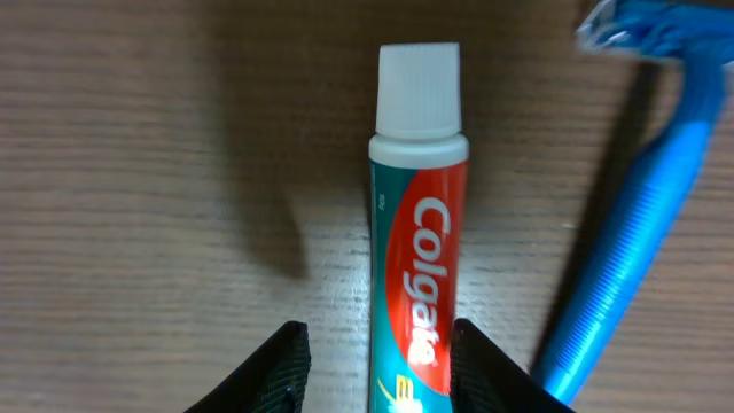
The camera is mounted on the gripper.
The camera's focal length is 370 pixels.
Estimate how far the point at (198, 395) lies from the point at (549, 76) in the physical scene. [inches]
5.6 in
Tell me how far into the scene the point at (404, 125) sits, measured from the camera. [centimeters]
7.5 cm
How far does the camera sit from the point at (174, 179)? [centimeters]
9.7 cm
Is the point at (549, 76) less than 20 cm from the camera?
yes
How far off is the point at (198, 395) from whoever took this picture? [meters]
0.124 m
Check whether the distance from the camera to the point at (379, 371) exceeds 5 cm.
yes
